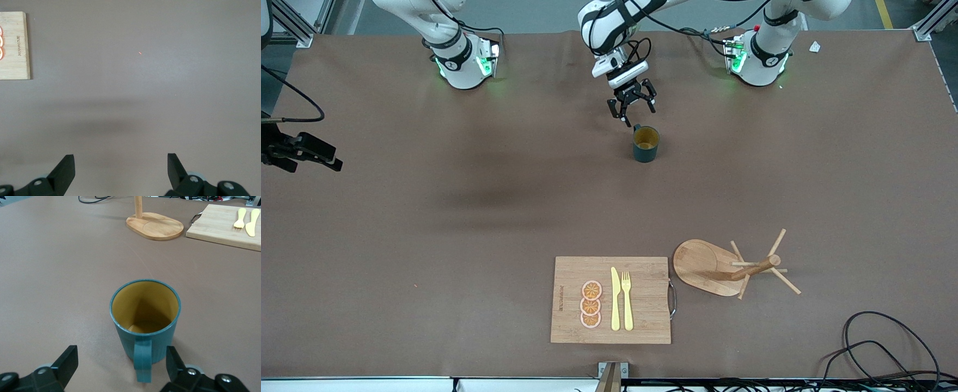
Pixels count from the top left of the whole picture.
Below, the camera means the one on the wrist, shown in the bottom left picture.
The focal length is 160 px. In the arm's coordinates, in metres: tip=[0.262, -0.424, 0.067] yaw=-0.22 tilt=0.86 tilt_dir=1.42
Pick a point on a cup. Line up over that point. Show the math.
Cup: at (145, 318)
Where the gripper would land: (129, 378)
Offset right in the picture ≈ 0.029 m
Offset up in the picture ≈ 0.092 m
Picture right, in the arm's axes = (cos(yaw), sin(yaw)) = (cos(-0.22), sin(-0.22)) = (0.976, -0.218)
Picture up, in the arm's axes = (-sin(yaw), cos(yaw)) = (0.218, 0.976)
Move = offset right × picture right + offset up × picture up = 0.029 × (0.976, -0.218) + 0.092 × (0.218, 0.976) = (0.048, 0.083) m
New position = tip + move = (0.262, -0.424) + (0.048, 0.083) = (0.310, -0.341) m
Distance to move = √(0.048² + 0.083²) = 0.096 m
Already lined up (within 0.02 m)? 0.096 ≥ 0.02, so no
